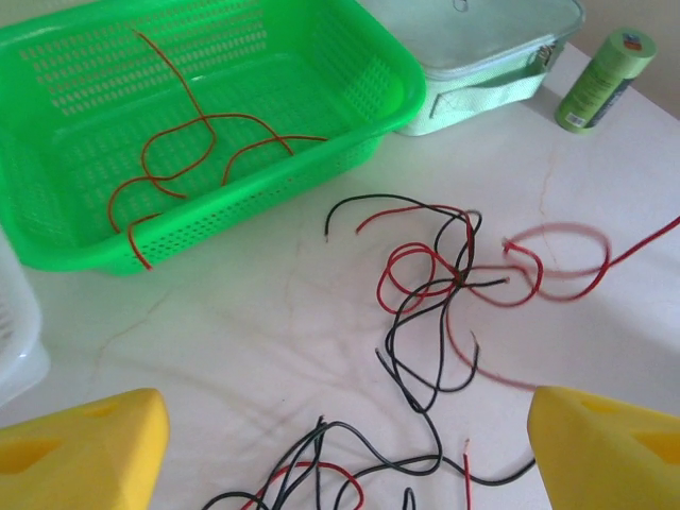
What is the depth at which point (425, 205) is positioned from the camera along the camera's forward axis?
0.43 metres

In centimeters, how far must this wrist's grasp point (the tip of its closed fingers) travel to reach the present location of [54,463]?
5.5

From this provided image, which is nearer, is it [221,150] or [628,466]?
[628,466]

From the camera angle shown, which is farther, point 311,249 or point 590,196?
point 590,196

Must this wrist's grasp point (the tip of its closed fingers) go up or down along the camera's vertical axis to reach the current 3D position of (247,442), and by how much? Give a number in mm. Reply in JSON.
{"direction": "down", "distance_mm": 109}

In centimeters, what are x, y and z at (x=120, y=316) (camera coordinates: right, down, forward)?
(-18.8, 5.3, 35.4)

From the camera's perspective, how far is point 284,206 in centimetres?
42.0

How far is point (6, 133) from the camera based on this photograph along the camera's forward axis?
14.56 inches

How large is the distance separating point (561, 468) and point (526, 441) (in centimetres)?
29.5

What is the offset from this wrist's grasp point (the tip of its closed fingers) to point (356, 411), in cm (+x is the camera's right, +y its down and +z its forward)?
(1.1, 9.1, 24.1)

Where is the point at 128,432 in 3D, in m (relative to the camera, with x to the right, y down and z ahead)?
(-0.041, 0.034, 0.080)

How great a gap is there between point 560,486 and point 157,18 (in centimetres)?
49.8

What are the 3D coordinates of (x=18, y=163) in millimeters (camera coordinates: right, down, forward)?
(-279, -79, 358)

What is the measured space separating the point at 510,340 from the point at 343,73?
0.33m

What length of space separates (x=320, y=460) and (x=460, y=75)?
37.2 cm

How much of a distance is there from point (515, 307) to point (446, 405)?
4.60 inches

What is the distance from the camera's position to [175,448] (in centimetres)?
31.1

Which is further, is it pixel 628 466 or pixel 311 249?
pixel 311 249

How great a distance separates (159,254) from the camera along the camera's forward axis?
35.6 cm

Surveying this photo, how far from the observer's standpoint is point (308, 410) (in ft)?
1.09

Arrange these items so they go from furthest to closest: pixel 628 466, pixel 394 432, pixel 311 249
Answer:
pixel 311 249
pixel 394 432
pixel 628 466

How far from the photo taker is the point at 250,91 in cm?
48.4

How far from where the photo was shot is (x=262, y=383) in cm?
33.9

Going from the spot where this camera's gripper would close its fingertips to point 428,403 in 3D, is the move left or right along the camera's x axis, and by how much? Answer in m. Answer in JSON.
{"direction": "right", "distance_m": 0.071}

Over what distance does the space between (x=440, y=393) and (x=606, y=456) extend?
294 millimetres

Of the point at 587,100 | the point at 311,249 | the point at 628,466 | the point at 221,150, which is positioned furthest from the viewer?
the point at 587,100

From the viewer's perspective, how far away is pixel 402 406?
340 millimetres
